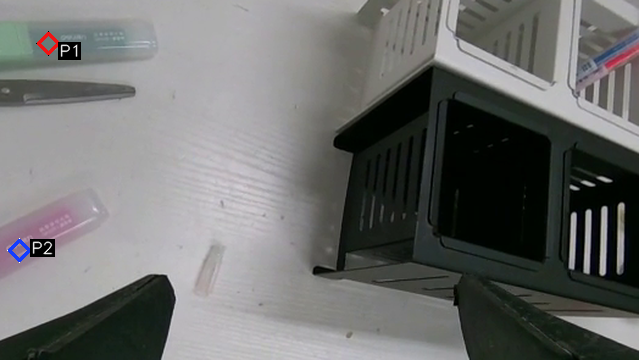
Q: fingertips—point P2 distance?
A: Approx. 201 mm
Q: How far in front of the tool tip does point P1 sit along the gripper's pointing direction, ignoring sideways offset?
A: Approx. 183 mm
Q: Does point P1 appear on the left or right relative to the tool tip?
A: Left
